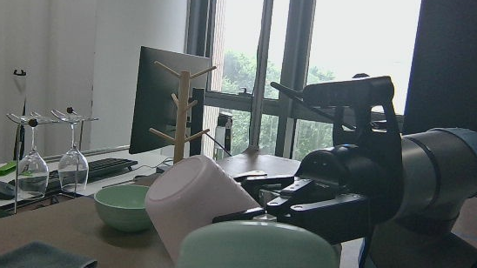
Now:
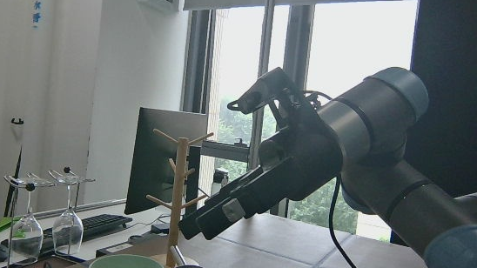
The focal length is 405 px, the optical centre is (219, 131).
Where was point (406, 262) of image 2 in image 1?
hidden
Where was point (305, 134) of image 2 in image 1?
moved
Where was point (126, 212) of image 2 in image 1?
[131, 152]
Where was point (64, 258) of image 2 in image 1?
[71, 196]
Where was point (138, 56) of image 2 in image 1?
[139, 4]
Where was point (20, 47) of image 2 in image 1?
out of view
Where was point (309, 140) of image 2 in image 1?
moved
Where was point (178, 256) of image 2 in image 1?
hidden
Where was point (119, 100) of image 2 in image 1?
[121, 49]
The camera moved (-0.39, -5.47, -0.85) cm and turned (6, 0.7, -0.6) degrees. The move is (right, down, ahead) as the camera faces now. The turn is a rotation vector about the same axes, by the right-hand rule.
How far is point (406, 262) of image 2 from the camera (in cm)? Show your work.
Match in image 1: hidden, so can't triangulate
Depth ≈ 114.3 cm
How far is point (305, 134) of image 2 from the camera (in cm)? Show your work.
Match in image 1: it moved, so can't triangulate
Depth ≈ 45.9 cm
